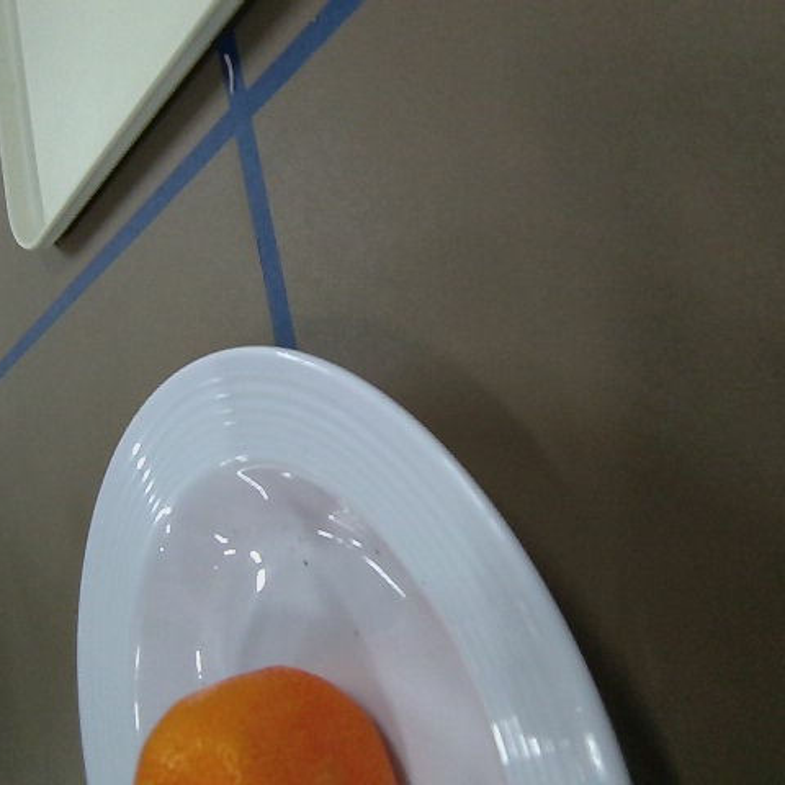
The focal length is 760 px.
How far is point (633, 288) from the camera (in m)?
0.154
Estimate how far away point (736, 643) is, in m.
0.139
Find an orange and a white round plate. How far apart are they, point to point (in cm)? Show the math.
Orange: at (267, 726), depth ~ 18.1 cm
White round plate: at (228, 427), depth ~ 20.6 cm
Offset across the image ~ 7.2 cm
Depth offset = 20.6 - 18.1 = 2.5 cm
Distance = sqrt(offset across the image**2 + depth offset**2) = sqrt(7.2**2 + 2.5**2) = 7.6 cm
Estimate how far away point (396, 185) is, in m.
0.204
